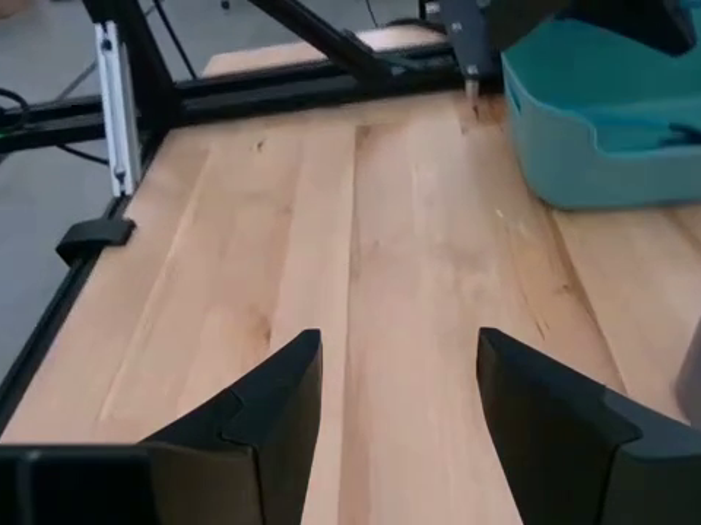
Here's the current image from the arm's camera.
Prompt: How far does pixel (235, 114) lie from the point of view of this shot?
A. 75.7cm
B. 48.3cm
Response: B.

Prompt: How far does pixel (338, 346) lie from the point of view of this shot?
A. 4.1cm
B. 7.7cm
C. 27.4cm
D. 14.5cm
Response: C.

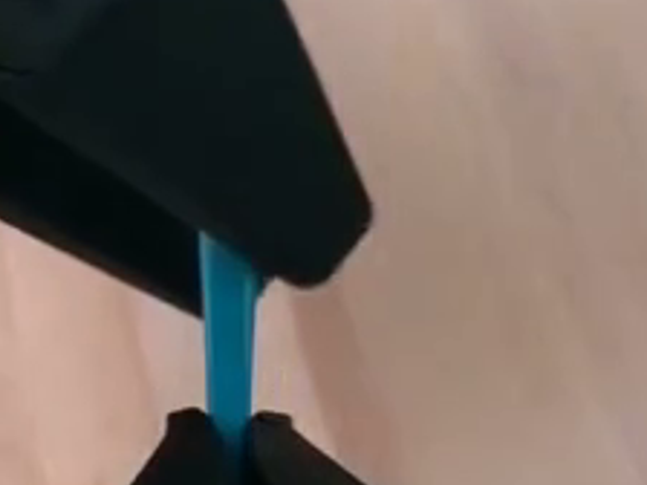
Prompt: How far does pixel (44, 483) lie from the point of view of this shot?
A. 25.6cm
B. 41.0cm
Response: A.

Prompt: How far does pixel (498, 180) lie from the point of view of this shot?
A. 35.8cm
B. 11.3cm
C. 20.2cm
Response: C.

